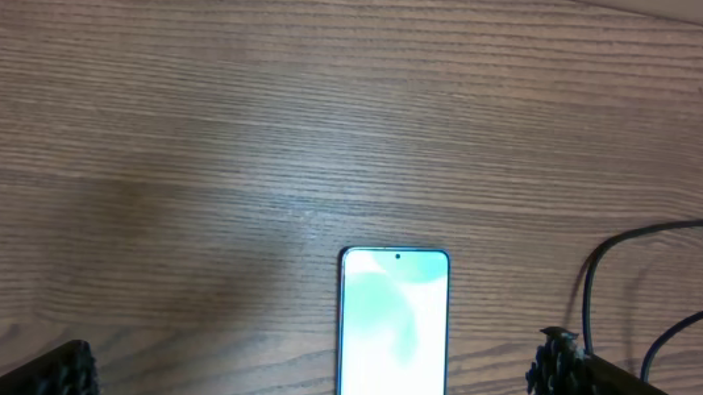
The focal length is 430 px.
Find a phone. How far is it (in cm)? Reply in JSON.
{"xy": [394, 278], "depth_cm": 28.0}
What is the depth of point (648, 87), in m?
0.324
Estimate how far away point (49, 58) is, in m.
0.253
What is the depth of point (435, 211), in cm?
29.5
